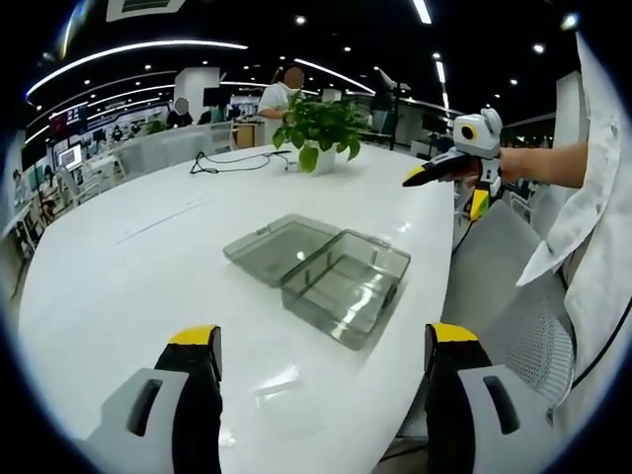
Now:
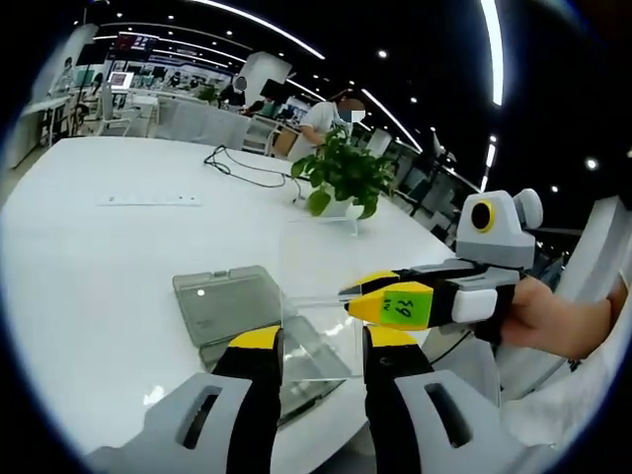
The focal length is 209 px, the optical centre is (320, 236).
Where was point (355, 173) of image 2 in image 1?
[329, 121]
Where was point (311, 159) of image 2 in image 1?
[286, 127]
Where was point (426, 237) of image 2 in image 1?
[414, 161]
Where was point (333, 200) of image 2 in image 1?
[320, 152]
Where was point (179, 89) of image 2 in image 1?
[124, 140]
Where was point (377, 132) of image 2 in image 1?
[326, 92]
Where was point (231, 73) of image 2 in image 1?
[165, 102]
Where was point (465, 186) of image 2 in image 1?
[429, 109]
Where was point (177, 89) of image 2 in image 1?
[123, 141]
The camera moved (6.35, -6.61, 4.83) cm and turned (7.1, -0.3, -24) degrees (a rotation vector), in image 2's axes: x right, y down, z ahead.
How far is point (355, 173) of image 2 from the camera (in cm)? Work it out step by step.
Same point in image 1: (329, 121)
Lens distortion: too large to triangulate
Depth ≈ 60.9 cm
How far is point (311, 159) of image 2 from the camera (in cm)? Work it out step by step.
Same point in image 1: (286, 127)
Lens distortion: too large to triangulate
Depth ≈ 66.9 cm
